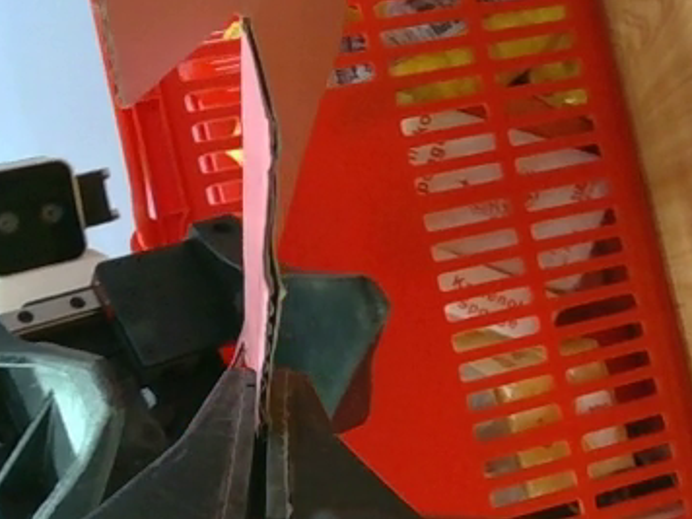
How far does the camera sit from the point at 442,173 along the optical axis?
41.5cm

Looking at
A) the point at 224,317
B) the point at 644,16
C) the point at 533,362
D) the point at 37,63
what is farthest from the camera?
the point at 37,63

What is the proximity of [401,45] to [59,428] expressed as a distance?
27.0 centimetres

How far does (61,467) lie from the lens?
0.731ft

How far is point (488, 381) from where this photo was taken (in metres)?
0.409

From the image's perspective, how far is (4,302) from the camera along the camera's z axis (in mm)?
288

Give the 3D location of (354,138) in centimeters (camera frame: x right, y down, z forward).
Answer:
(0.3, -5.8, 40.9)

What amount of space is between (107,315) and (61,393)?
0.095 meters

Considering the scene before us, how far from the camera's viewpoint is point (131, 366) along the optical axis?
0.973ft

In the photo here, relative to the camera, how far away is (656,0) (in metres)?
0.374

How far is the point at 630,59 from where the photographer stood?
1.362ft

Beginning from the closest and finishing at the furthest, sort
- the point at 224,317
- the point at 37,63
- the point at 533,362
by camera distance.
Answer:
the point at 224,317 → the point at 533,362 → the point at 37,63

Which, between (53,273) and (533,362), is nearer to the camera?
(53,273)

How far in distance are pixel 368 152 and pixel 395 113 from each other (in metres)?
0.023

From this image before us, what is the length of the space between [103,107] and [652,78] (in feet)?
1.711

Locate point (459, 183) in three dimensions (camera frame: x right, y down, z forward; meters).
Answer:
(0.054, -0.036, 0.416)

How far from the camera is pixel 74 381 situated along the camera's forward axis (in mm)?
199

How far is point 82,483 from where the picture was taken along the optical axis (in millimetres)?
199

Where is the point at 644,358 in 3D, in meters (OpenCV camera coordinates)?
(0.145, 0.049, 0.423)

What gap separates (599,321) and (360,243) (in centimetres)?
12.2

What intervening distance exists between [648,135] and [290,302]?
23.0 centimetres

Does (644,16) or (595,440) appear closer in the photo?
(644,16)
